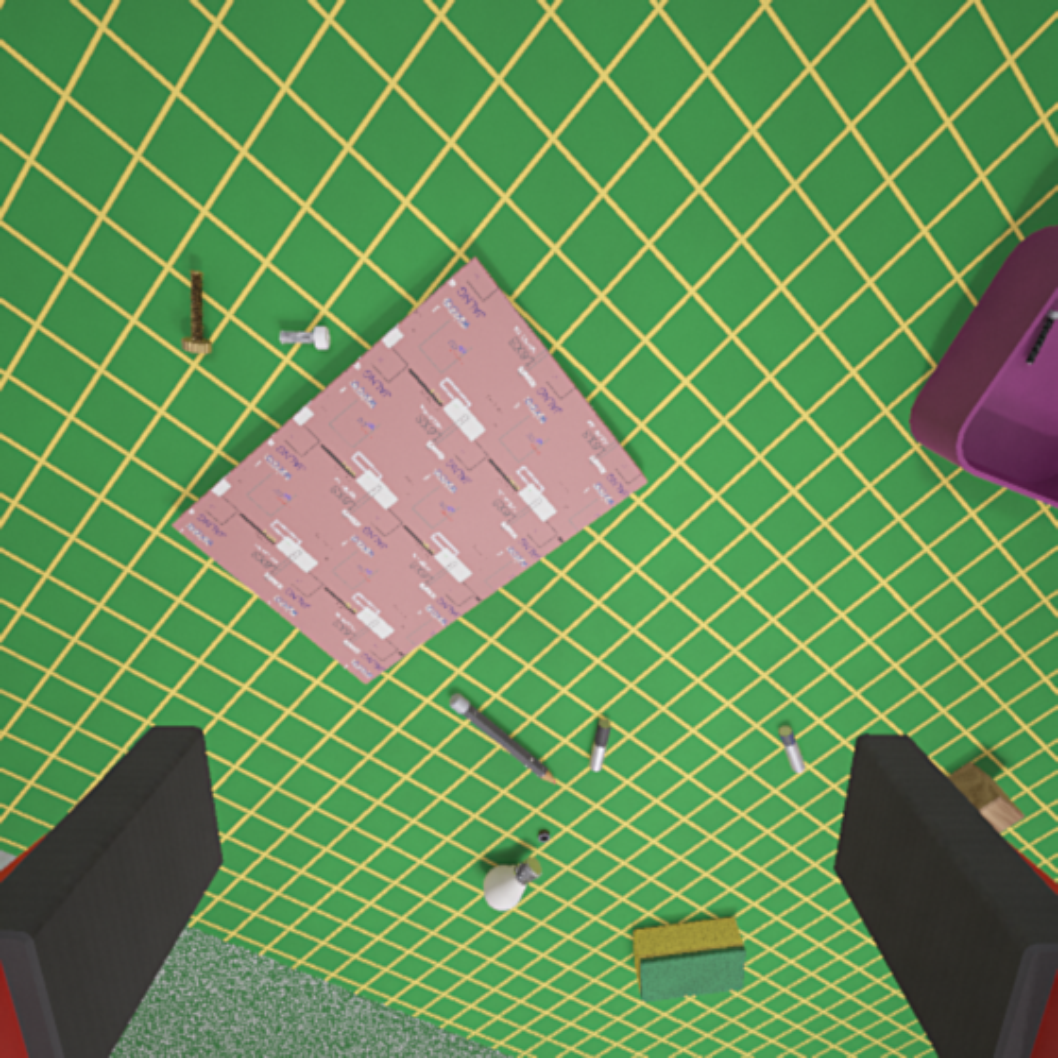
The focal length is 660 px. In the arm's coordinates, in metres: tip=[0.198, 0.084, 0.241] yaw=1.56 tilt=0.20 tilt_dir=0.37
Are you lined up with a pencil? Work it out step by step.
Pencil: at (499, 737)
Spot straight below the gripper: (493, 366)
Gap right in the picture ≈ 0.001 m
Gap up in the picture ≈ -0.277 m
Picture right, in the arm's axes = (cos(yaw), sin(yaw)) = (cos(1.56), sin(1.56)) = (0.011, 1.000)
Picture up, in the arm's axes = (-sin(yaw), cos(yaw)) = (-1.000, 0.011)
Move = gap right × picture right + gap up × picture up = 0.001 × (0.011, 1.000) + (-0.277) × (-1.000, 0.011) = (0.277, -0.002) m
Goal = tip + move = (0.198, 0.084) + (0.277, -0.002) = (0.475, 0.082) m
Distance to move = √(0.277² + (-0.002)²) = 0.277 m
Lined up (within 0.02 m)? 0.277 ≥ 0.02, so no
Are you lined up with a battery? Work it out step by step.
Battery: at (599, 745)
Spot straight below the gripper: (493, 366)
Gap right in the picture ≈ 0.076 m
Gap up in the picture ≈ -0.288 m
Picture right, in the arm's axes = (cos(yaw), sin(yaw)) = (cos(1.56), sin(1.56)) = (0.011, 1.000)
Picture up, in the arm's axes = (-sin(yaw), cos(yaw)) = (-1.000, 0.011)
Move = gap right × picture right + gap up × picture up = 0.076 × (0.011, 1.000) + (-0.288) × (-1.000, 0.011) = (0.289, 0.073) m
Goal = tip + move = (0.198, 0.084) + (0.289, 0.073) = (0.487, 0.157) m
Distance to move = √(0.289² + 0.073²) = 0.298 m
Lined up (within 0.02 m)? 0.298 ≥ 0.02, so no
